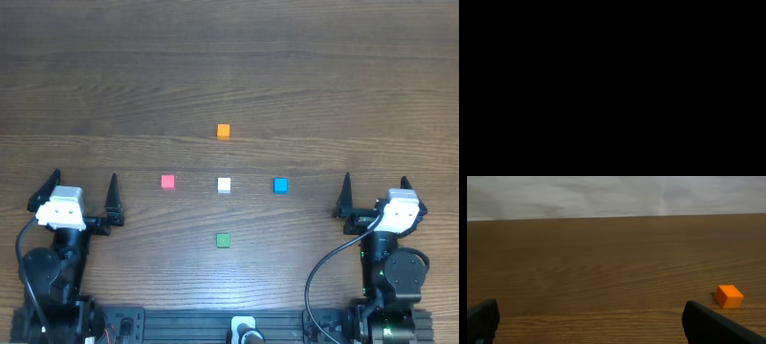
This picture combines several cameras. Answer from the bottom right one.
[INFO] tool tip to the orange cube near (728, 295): 30.5 cm
